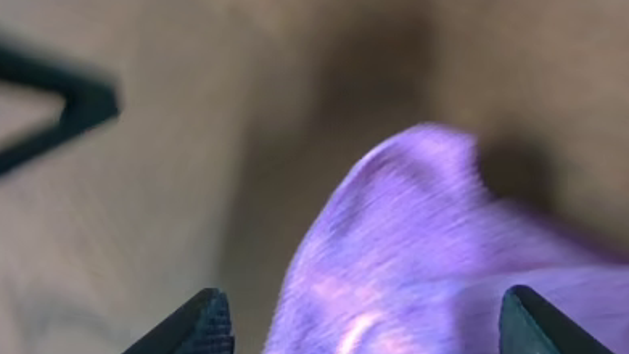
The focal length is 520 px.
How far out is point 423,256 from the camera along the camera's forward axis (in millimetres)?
176

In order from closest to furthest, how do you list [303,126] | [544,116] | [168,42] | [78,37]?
[544,116] → [303,126] → [168,42] → [78,37]

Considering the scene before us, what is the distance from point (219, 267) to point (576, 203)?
171 mm

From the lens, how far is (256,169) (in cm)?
28.4

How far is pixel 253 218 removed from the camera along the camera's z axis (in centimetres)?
27.4

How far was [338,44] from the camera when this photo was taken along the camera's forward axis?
29.4 centimetres

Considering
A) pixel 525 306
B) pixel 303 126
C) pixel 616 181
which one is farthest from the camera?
pixel 303 126

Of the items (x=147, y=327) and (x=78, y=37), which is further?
(x=78, y=37)

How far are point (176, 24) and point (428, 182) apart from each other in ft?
0.82

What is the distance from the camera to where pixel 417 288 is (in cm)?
17.1

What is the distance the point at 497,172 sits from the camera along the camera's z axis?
22.7 centimetres

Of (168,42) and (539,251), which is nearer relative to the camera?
(539,251)

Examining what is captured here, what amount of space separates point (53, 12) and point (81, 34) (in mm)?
53

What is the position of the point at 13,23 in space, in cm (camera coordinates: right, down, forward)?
(-25.4, -13.1, 45.3)

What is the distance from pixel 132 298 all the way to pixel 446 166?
0.19m

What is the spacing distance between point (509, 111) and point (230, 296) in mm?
159

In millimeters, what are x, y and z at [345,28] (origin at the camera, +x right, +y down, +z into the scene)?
(18, -86, 297)

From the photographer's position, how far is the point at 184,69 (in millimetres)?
340

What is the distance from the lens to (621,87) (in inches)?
8.54

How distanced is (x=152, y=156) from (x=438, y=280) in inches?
8.22

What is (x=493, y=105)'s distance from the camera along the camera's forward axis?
0.24m

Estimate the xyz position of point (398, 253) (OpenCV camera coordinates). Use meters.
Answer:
(0.029, 0.026, 0.178)

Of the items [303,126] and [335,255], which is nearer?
[335,255]
